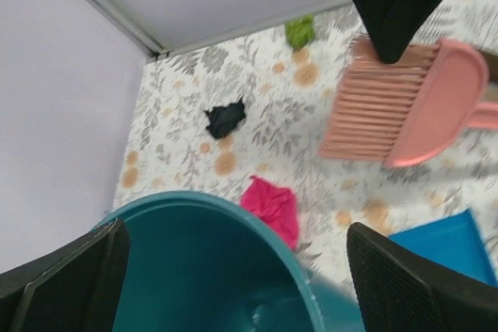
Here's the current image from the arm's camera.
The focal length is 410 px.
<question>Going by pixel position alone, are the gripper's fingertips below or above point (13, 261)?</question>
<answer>above</answer>
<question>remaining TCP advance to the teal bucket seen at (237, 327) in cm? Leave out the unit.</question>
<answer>9.5</answer>
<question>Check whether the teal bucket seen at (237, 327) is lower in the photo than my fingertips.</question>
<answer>yes</answer>
